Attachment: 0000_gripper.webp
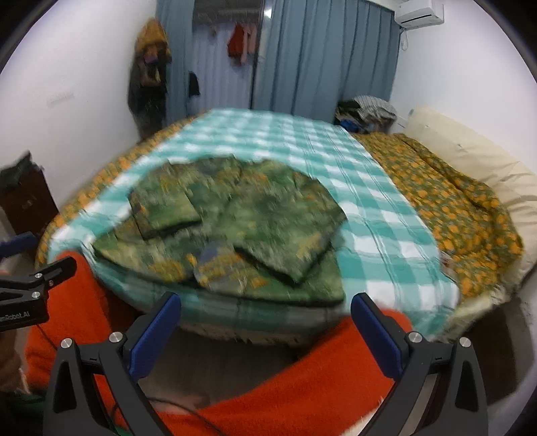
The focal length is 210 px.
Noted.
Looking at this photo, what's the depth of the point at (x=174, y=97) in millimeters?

2134

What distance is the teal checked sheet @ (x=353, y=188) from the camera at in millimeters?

780

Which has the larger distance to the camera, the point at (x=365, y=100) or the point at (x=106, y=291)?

point at (x=365, y=100)

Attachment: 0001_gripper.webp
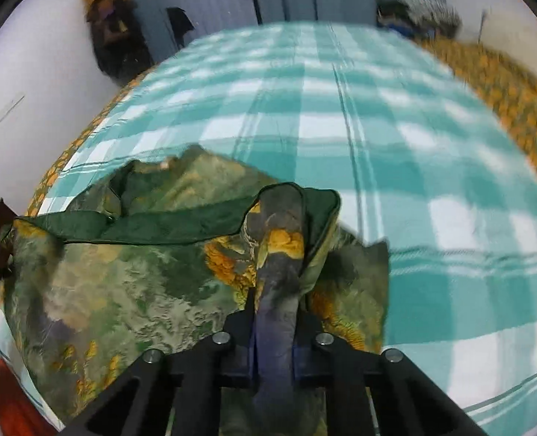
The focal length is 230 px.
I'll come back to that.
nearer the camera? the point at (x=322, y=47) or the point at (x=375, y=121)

point at (x=375, y=121)

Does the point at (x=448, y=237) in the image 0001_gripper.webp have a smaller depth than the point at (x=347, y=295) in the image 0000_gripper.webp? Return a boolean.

True

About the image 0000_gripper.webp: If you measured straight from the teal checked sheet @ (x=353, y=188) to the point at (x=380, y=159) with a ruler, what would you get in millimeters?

574

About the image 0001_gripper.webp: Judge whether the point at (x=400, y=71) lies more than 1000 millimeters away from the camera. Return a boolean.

False

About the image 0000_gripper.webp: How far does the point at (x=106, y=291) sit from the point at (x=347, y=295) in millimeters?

548

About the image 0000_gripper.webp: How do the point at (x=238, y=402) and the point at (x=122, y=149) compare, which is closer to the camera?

point at (x=238, y=402)

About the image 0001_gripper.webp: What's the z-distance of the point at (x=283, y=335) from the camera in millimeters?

78

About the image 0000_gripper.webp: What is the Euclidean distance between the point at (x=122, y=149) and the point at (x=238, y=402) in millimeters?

2899

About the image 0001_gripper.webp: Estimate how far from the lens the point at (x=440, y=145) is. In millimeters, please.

271

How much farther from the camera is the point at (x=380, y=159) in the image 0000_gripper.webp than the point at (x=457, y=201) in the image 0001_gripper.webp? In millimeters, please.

897

